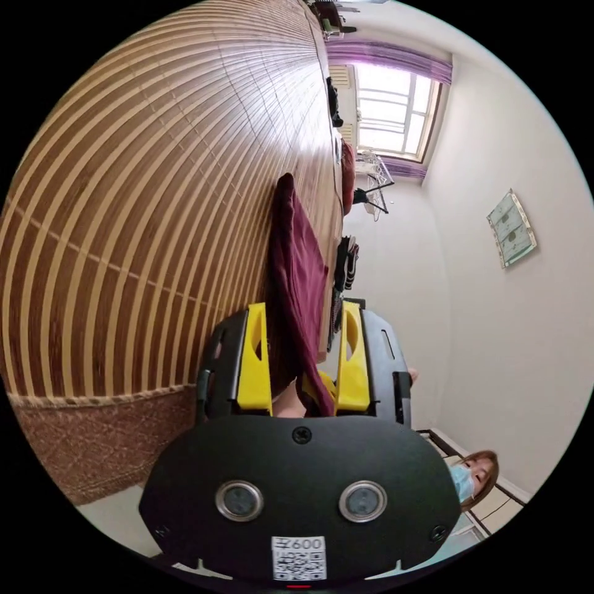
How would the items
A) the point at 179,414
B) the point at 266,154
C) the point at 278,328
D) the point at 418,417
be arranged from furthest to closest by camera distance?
1. the point at 418,417
2. the point at 278,328
3. the point at 266,154
4. the point at 179,414

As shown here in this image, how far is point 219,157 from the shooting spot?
0.16 meters

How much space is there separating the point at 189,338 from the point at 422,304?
519.9cm

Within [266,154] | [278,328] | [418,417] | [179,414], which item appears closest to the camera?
[179,414]

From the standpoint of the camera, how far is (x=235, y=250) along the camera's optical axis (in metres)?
0.24

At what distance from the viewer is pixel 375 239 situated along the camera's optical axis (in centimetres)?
465.4

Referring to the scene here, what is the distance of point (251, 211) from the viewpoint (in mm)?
264

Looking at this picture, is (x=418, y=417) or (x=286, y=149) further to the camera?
(x=418, y=417)

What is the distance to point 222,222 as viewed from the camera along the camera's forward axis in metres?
0.20

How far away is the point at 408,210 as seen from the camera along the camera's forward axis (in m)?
4.62

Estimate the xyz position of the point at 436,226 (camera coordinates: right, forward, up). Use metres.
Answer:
(4.396, 4.297, 2.476)

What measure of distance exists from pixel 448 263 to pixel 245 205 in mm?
5809

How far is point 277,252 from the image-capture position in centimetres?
34.7

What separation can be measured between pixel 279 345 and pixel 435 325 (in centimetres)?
509.2

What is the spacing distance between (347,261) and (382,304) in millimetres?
3189

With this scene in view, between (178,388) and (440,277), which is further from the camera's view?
(440,277)

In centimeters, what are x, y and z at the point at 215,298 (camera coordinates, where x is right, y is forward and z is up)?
(-11.1, 21.2, 0.6)

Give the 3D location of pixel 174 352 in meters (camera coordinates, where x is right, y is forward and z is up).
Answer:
(-0.131, 0.150, -0.051)

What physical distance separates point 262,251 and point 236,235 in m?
0.09

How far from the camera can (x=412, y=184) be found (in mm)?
4756

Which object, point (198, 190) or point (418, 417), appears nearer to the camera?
point (198, 190)

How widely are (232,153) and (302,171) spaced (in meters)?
0.39

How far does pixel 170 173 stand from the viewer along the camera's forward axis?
108 mm
